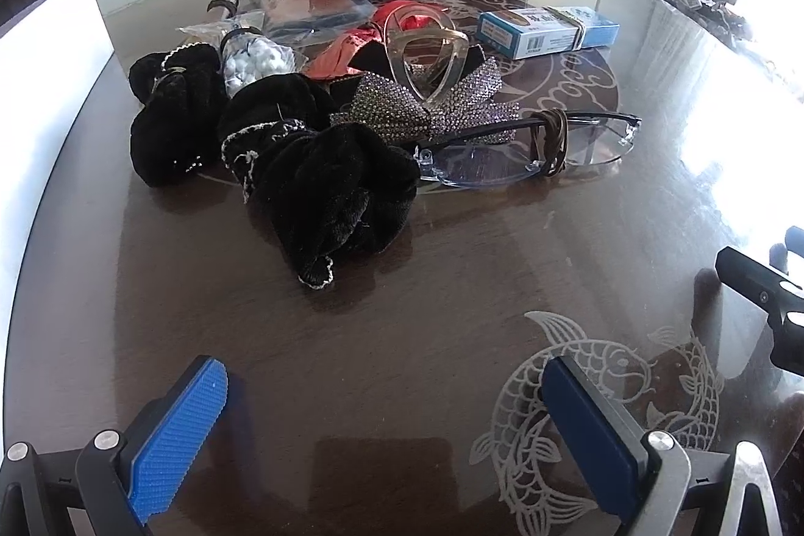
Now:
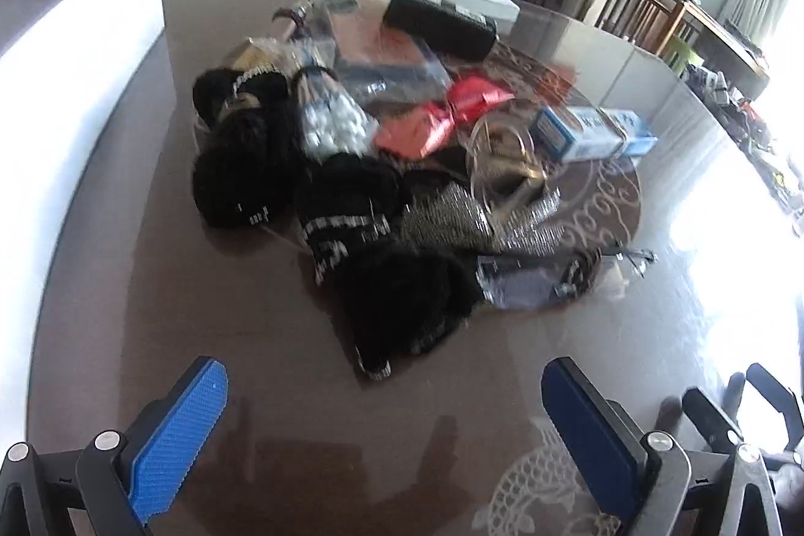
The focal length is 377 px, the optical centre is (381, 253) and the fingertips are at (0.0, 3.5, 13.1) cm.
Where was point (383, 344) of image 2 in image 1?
[302, 239]
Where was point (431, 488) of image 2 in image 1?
[406, 416]
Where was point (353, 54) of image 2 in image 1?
[282, 17]
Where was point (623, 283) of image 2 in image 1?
[612, 157]
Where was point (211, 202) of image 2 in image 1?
[147, 165]
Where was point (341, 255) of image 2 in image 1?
[253, 160]
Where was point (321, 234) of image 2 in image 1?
[233, 147]
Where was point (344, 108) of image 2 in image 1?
[262, 49]
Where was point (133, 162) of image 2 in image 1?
[96, 165]
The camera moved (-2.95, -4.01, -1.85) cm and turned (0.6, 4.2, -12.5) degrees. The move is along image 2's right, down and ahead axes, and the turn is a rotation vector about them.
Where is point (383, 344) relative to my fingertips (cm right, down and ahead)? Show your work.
Match in image 1: (302, 239)
Lens distortion: small
Without the rotation = (302, 239) rotated by (-0.6, -4.2, 12.5) degrees = (278, 223)
Shift in y = 223 - 344 = -121 px
Pixels from centre = 223 - 253 = -30 px
Depth = (focal length × move down - pixels from centre × move ahead) / shift = (377 × (-4.01) - (-30) × (-1.85)) / (-121) = (-1511.77 - 55.5) / (-121) = -1567.27 / (-121) = 13.0 cm
Right of the camera = (x - centre x) × depth / focal length = (383 - 381) × 13.0 / 377 = 0.1 cm
Down from the camera = (y - centre y) × depth / focal length = (344 - 253) × 13.0 / 377 = 3.1 cm
Offset = (right, down, depth) - fingertips = (0.1, 3.1, 13.0) - (0.0, 3.5, 13.1) = (0.1, -0.4, -0.1) cm
Is that point where the fingertips would close? yes
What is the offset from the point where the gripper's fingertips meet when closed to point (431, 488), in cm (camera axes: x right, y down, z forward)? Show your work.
Match in image 1: (406, 416)
Lens distortion: too large to triangulate
Depth by eye ≈ 12.3 cm
Right of the camera ≈ 1.9 cm
Down from the camera ≈ 8.9 cm
Offset = (right, down, depth) - fingertips = (1.9, 8.9, 12.3) - (0.0, 3.5, 13.1) = (1.9, 5.4, -0.8) cm
Is that point where the fingertips would close? no
